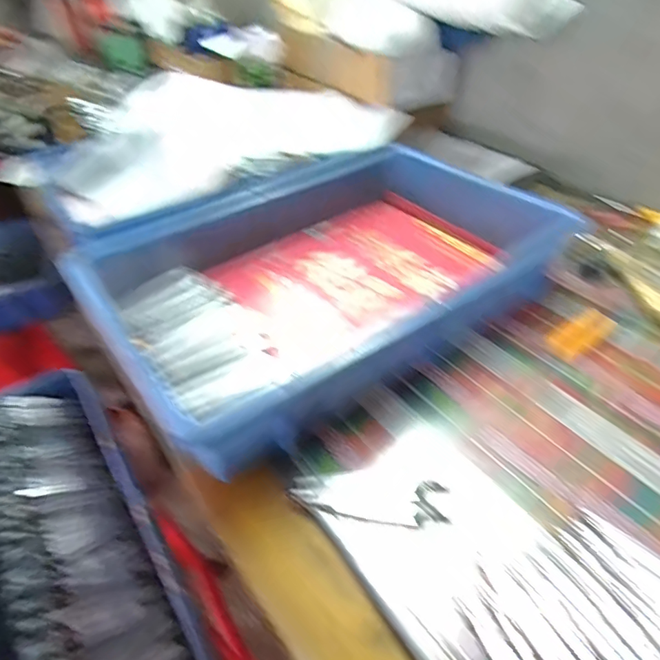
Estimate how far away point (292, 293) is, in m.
0.46
